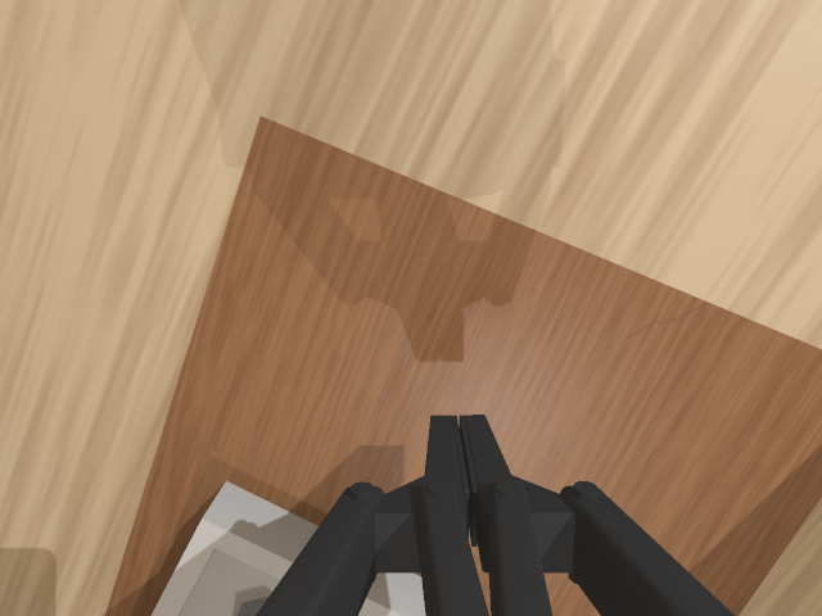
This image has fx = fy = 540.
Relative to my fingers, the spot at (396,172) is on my left.
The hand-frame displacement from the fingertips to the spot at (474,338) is 0.007m to the right, 0.019m up and 0.031m forward.
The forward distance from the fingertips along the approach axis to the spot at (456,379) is 0.032m.
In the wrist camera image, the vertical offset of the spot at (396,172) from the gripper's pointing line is 0.070m up.
